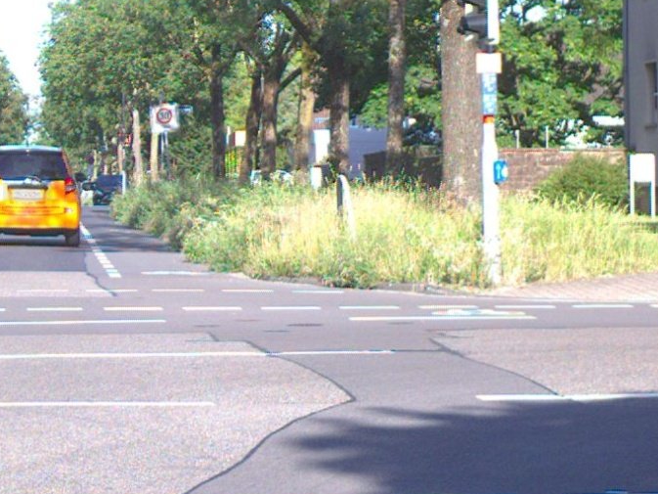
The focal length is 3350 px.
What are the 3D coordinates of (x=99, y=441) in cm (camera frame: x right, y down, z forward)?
(-111, 93, 1615)

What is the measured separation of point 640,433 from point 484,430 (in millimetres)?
768

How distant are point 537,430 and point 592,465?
1680mm

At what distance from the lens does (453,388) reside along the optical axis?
65.0 ft

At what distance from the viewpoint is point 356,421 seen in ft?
57.4

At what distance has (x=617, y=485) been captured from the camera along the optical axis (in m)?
14.2

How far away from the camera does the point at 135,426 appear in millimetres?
17187

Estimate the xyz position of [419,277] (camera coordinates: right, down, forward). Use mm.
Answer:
(904, 296, 33530)

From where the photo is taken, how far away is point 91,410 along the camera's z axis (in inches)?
721

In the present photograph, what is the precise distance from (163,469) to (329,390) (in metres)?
4.78

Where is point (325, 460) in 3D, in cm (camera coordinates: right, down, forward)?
(-2, 95, 1518)

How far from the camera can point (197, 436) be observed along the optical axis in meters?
16.5

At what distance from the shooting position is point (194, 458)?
15.4 m

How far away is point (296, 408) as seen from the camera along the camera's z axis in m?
18.6

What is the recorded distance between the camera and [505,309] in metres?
28.5

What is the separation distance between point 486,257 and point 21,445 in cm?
1771

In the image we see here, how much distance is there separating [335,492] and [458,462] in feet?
4.06
